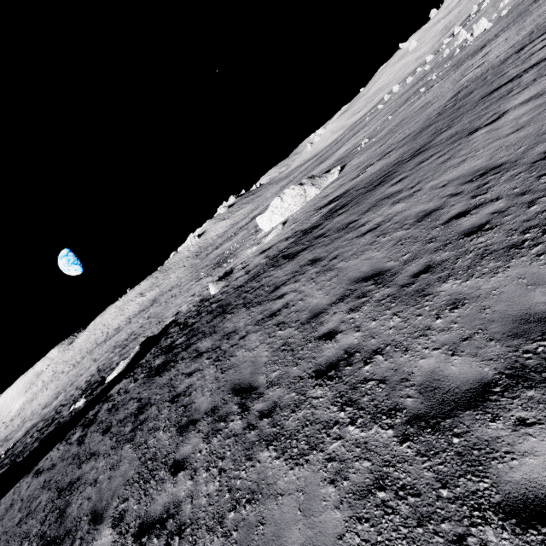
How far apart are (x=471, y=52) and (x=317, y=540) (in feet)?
133

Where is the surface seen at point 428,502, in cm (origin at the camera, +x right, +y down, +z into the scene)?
(147, 216, 257)

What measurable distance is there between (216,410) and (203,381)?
2.02m

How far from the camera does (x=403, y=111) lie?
96.2 feet

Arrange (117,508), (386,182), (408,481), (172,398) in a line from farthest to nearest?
(386,182), (172,398), (117,508), (408,481)

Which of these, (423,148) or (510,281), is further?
(423,148)

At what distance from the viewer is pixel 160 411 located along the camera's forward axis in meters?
8.49

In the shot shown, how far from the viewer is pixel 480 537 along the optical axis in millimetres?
2182

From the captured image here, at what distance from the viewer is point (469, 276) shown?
4535 mm

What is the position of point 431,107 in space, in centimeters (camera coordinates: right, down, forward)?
(1165, -1215, 2009)

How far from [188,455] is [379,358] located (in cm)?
440

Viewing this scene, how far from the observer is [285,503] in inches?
136

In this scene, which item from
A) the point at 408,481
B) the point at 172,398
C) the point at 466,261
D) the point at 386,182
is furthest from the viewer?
the point at 386,182

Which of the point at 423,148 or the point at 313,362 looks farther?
the point at 423,148

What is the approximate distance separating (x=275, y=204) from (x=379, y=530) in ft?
82.9

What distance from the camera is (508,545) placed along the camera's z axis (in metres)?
2.06

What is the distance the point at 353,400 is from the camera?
13.5 feet

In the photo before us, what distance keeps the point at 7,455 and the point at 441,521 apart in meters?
33.6

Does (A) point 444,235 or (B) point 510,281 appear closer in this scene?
(B) point 510,281

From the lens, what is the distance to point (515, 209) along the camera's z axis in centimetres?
515

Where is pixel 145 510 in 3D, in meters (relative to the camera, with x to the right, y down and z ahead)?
(-2.38, 4.44, 5.10)

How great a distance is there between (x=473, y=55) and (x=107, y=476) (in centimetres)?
3906

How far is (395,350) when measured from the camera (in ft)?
14.3
